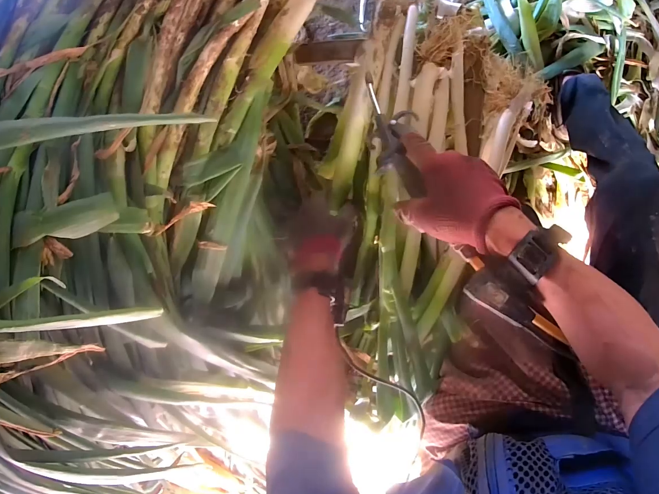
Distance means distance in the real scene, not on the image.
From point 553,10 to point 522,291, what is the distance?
0.557 metres

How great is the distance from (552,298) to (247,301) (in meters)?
0.373

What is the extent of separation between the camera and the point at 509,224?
27.5cm

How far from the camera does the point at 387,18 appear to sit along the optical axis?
42.9cm

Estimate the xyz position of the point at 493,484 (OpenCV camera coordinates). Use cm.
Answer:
(12.0, 18.7, 19.9)

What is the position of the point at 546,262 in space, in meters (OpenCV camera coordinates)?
(0.180, 0.016, 0.249)

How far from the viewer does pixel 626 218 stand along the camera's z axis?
240mm

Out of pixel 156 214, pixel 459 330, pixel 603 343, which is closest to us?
pixel 603 343

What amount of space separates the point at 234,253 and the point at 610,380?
443 mm

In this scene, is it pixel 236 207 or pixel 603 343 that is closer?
pixel 603 343

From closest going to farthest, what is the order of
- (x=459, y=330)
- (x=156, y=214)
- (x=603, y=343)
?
(x=603, y=343) → (x=156, y=214) → (x=459, y=330)

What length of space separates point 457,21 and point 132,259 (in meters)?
0.515

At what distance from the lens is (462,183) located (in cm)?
29.2

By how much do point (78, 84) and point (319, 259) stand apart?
1.237ft

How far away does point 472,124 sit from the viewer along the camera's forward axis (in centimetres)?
43.2

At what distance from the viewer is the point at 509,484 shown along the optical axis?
0.628 ft

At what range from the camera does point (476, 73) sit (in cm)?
40.5

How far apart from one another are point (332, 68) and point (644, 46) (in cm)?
78.4

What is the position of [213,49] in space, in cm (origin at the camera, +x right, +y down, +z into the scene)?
(-14.1, -23.0, 34.6)

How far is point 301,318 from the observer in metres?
0.382

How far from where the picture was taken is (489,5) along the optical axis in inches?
20.70
